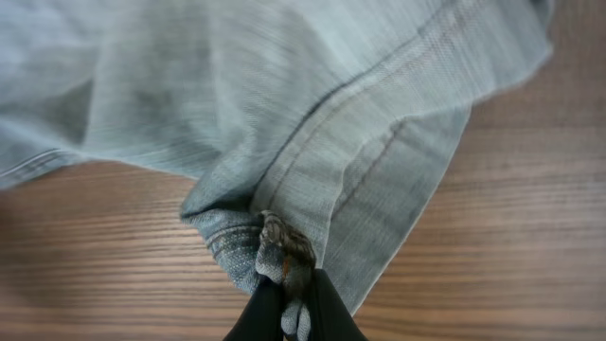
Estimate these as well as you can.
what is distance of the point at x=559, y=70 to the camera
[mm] 142
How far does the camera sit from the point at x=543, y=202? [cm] 17.1
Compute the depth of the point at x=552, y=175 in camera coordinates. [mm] 164
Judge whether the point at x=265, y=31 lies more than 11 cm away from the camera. yes
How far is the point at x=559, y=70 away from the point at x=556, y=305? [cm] 15.4
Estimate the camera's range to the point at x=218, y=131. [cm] 18.5
